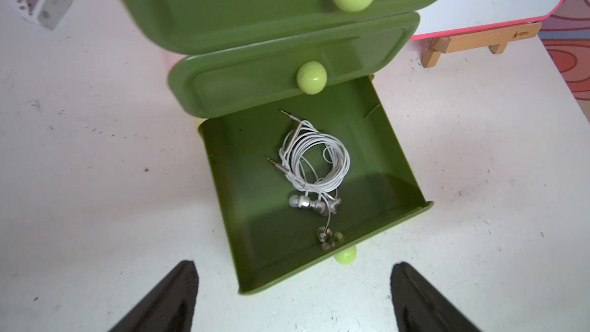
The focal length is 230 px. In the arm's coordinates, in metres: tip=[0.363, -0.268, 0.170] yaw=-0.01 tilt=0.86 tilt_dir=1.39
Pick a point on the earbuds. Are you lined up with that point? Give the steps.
Earbuds: at (300, 201)
Where the gripper would land if lowered vertically: (271, 255)
Gap right in the image ~ 0.029 m
Gap up in the image ~ 0.052 m
Image right, in the arm's axes = (cos(yaw), sin(yaw)) = (cos(-0.01), sin(-0.01)) = (1.000, -0.010)
Image up, in the arm's axes = (-sin(yaw), cos(yaw)) = (0.010, 1.000)
Move = gap right * image right + gap up * image up = 0.029 * (1.000, -0.010) + 0.052 * (0.010, 1.000) = (0.030, 0.052) m
New position = tip + move = (0.363, -0.268) + (0.030, 0.052) = (0.393, -0.216) m
Distance to move = sqrt(0.030**2 + 0.052**2) = 0.060 m
Lined up (within 0.02 m)? 0.060 >= 0.02, so no
